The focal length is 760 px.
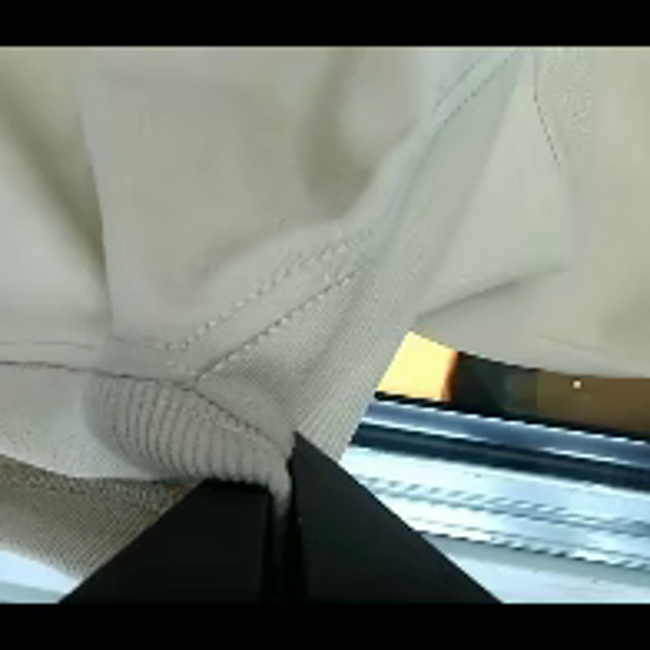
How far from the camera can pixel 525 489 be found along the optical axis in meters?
0.363

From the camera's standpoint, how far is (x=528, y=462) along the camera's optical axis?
360mm

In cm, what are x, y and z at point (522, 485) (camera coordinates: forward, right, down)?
(36.2, 9.3, 7.6)

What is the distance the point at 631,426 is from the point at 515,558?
0.084m

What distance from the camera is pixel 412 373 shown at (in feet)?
1.155

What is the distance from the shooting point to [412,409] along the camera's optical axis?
1.171 feet

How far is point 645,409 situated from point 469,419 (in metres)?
0.076

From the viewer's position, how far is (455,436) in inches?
14.14

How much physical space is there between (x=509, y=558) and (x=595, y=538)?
0.134 ft

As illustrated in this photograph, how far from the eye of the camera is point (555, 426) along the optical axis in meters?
0.354

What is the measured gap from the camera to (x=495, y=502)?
1.198 feet

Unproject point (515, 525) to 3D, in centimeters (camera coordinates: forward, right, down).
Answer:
(36.7, 9.1, 9.6)

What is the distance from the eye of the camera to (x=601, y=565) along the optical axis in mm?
367

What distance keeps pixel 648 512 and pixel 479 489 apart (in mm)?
77

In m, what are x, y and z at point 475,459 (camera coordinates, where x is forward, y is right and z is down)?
(0.361, 0.071, 0.064)

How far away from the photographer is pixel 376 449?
14.27 inches

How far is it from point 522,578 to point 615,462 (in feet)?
0.237

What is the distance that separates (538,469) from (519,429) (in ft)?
0.072
